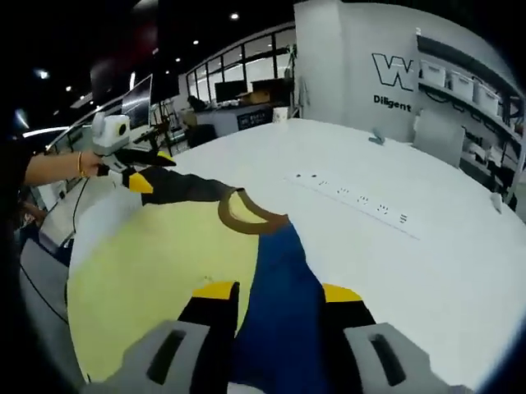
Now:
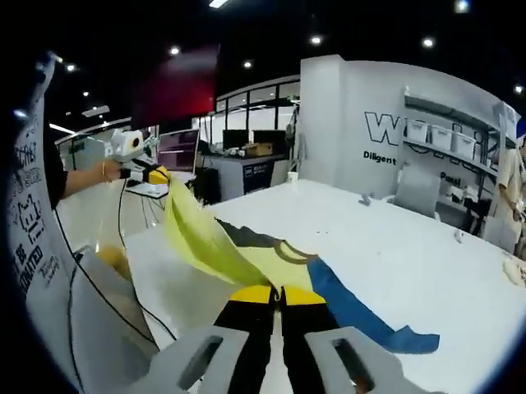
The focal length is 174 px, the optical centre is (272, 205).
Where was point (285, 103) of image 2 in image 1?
[283, 52]
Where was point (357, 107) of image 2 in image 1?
[363, 49]
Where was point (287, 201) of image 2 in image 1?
[268, 139]
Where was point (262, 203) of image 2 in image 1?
[233, 145]
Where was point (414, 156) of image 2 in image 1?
[431, 104]
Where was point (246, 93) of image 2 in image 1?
[241, 47]
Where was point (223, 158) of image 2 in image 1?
[216, 111]
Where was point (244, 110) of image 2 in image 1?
[241, 65]
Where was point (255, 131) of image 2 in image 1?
[253, 83]
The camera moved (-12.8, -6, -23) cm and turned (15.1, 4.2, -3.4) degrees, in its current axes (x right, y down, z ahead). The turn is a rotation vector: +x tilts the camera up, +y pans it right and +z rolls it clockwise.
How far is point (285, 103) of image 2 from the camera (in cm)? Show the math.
In image 1: (283, 52)
Lens distortion: too large to triangulate
Estimated depth ≈ 348.5 cm
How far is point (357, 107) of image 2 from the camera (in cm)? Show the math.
In image 1: (363, 49)
Lens distortion: too large to triangulate
Estimated depth ≈ 217.7 cm
